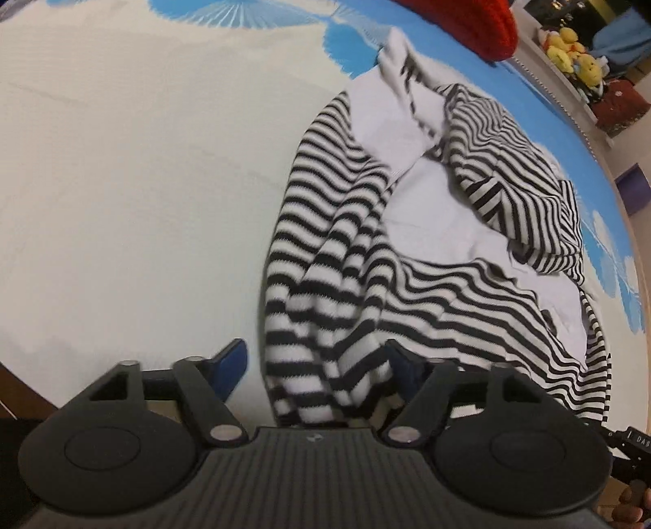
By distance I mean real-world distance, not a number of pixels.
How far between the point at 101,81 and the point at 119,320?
0.24 metres

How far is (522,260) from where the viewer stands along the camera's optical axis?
0.29 m

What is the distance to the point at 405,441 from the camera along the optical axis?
0.186 feet

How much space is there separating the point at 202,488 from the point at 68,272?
0.17 metres

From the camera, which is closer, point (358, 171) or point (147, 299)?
point (147, 299)

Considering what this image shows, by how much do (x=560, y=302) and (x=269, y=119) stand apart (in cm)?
40.1

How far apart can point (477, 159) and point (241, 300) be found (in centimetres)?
27.4

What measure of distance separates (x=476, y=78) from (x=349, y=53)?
0.39m

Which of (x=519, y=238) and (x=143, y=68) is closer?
(x=143, y=68)

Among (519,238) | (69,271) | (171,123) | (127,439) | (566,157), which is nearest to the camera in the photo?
(127,439)

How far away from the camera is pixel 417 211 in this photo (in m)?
0.25

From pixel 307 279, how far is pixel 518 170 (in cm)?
28.5

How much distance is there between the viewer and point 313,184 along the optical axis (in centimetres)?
21.1

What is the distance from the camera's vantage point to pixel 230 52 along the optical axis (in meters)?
0.26

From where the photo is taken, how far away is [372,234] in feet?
0.67

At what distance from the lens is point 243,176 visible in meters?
0.21

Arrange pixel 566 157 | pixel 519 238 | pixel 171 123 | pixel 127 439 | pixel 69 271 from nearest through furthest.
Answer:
pixel 127 439 < pixel 69 271 < pixel 171 123 < pixel 519 238 < pixel 566 157

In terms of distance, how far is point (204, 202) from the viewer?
189 mm

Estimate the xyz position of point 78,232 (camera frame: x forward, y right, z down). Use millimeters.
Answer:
(150, -157, -26)

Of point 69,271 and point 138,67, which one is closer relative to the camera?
point 69,271

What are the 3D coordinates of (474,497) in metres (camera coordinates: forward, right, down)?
(0.038, 0.028, 0.040)

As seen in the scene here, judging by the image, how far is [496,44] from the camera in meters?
0.56

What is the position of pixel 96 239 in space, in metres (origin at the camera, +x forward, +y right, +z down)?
(0.154, -0.142, -0.021)
